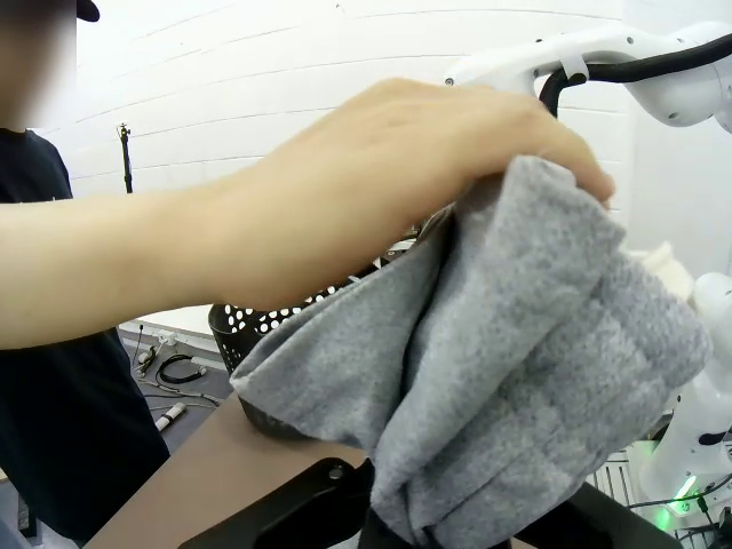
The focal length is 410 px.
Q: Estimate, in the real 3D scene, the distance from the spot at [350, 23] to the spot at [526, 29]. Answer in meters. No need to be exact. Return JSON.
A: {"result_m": 0.7}
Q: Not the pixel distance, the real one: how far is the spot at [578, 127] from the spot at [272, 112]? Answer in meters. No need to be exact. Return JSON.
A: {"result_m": 1.3}
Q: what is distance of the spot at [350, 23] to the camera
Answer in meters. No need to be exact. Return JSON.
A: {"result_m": 1.5}
